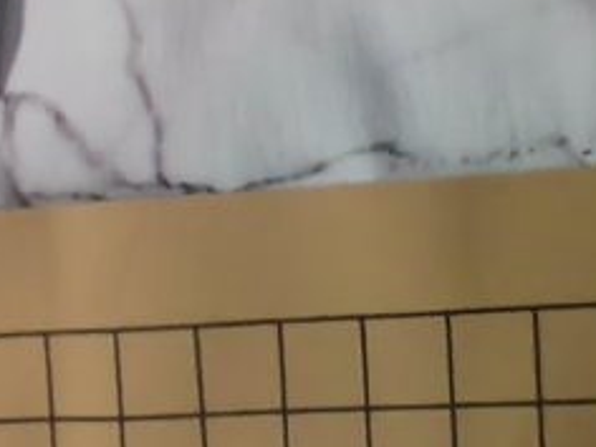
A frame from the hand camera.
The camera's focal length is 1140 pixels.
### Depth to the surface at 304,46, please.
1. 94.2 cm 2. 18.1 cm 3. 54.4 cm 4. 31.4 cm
4

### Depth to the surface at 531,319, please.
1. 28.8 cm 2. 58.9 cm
1

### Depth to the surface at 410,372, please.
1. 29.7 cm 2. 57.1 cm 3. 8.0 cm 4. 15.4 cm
1

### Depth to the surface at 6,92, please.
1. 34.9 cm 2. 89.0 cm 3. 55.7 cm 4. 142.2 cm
1

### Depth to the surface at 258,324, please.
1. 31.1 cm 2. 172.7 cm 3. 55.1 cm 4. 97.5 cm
1

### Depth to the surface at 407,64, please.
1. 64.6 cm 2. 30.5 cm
2

